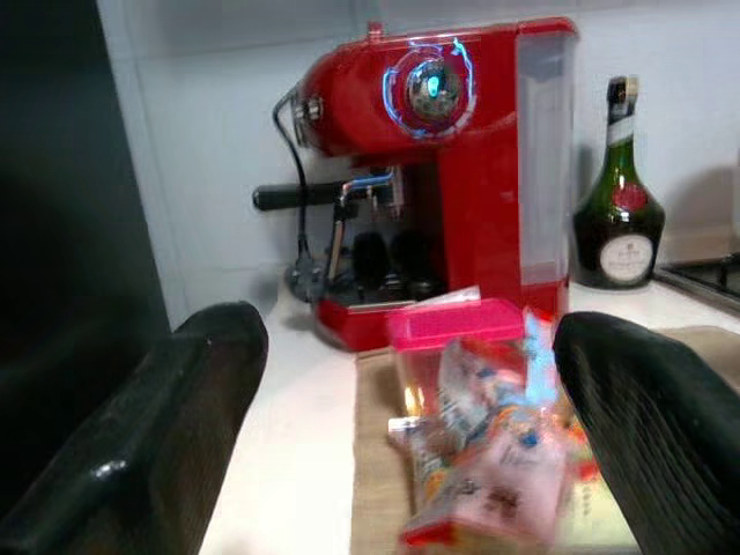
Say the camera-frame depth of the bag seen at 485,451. Approximately 157 mm
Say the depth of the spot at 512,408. Approximately 187 mm
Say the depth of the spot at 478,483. Approximately 141 mm
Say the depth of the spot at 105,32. Approximately 573 mm
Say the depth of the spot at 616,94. Approximately 513 mm
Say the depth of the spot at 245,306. Approximately 93 mm
